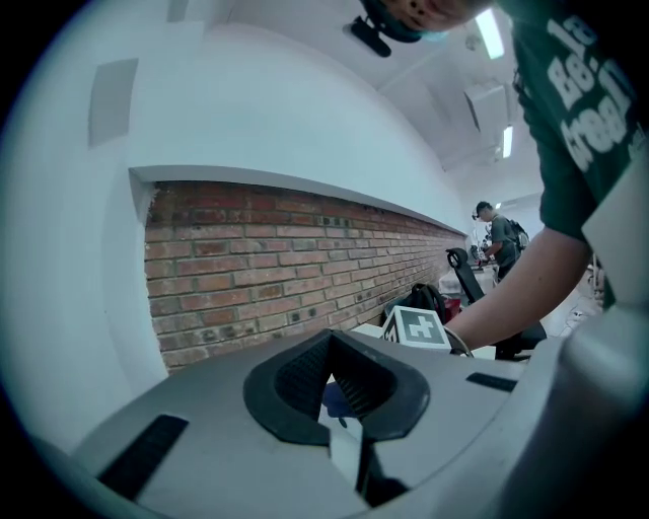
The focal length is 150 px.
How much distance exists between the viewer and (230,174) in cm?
41.8

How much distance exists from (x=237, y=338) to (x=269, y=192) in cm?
57.7

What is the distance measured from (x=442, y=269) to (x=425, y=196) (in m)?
1.04

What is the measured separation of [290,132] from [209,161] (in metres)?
0.35

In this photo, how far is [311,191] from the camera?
634 mm

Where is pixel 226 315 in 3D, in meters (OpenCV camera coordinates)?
(-0.342, 0.196, 0.448)

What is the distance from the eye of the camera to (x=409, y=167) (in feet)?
3.78

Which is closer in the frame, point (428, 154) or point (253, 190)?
point (253, 190)

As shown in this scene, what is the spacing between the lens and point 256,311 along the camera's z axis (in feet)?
1.66

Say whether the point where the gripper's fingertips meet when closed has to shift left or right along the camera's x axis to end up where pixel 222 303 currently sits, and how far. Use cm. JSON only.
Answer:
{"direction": "left", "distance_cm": 36.2}

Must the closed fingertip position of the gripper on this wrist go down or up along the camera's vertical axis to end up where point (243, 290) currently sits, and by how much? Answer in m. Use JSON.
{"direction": "down", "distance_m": 0.060}

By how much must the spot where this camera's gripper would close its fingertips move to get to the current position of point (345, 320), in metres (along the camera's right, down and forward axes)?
(0.081, 0.258, 0.615)

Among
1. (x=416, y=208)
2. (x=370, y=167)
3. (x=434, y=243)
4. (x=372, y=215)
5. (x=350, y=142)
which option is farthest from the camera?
(x=434, y=243)

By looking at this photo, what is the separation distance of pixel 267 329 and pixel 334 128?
1.01 meters

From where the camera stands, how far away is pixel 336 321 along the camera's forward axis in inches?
27.36

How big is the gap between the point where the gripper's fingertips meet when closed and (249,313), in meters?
0.50

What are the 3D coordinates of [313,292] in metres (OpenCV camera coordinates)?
(-0.058, 0.148, 0.650)

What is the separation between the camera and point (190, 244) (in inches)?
16.12

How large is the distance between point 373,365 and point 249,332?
0.55 m

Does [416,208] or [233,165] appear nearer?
[233,165]

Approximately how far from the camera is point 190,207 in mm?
415

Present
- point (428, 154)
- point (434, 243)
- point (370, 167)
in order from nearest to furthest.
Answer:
point (370, 167), point (434, 243), point (428, 154)

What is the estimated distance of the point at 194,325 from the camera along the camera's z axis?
38.1 centimetres

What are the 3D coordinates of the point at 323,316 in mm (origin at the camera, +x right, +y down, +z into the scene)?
(-15, 263, 661)

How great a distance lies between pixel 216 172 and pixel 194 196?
0.14 meters

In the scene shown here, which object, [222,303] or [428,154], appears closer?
[222,303]

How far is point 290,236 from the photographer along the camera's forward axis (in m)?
0.63
